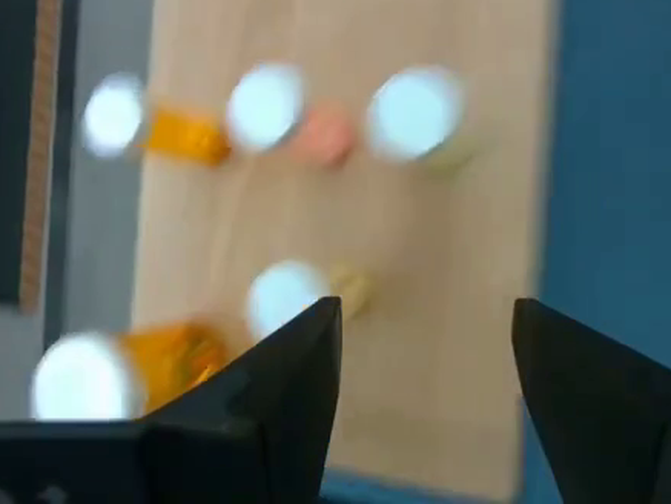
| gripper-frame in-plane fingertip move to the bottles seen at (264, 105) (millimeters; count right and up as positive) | [-51, 38] |
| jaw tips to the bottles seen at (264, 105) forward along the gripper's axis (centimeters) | 7.6 |
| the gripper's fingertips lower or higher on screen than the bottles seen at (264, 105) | lower |
